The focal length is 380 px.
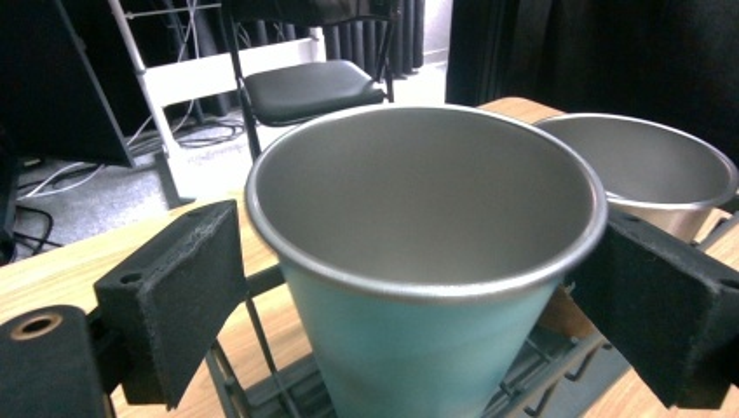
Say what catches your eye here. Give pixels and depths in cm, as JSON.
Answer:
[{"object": "upright teal cup", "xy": [410, 347], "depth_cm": 6.6}]

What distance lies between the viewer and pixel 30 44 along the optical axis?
1176 millimetres

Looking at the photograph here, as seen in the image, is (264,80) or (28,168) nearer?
(264,80)

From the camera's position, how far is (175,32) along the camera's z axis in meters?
1.60

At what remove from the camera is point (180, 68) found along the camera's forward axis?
4.863ft

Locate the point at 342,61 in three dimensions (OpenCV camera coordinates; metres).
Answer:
(-0.091, -0.495, 1.265)

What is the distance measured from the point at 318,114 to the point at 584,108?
0.92 meters

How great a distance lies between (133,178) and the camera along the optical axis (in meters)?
1.57

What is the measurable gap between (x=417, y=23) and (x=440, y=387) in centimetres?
231.5

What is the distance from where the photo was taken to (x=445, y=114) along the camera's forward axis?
0.11 metres

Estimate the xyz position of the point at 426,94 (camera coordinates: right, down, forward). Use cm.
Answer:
(29.7, -60.5, 199.5)

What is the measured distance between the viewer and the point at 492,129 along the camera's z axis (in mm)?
101

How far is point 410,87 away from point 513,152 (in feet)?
6.86

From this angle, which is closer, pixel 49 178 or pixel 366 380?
pixel 366 380

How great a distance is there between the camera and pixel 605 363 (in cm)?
20.4

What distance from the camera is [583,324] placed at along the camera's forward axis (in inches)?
6.81

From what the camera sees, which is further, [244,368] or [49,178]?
[49,178]

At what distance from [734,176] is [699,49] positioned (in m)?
1.18
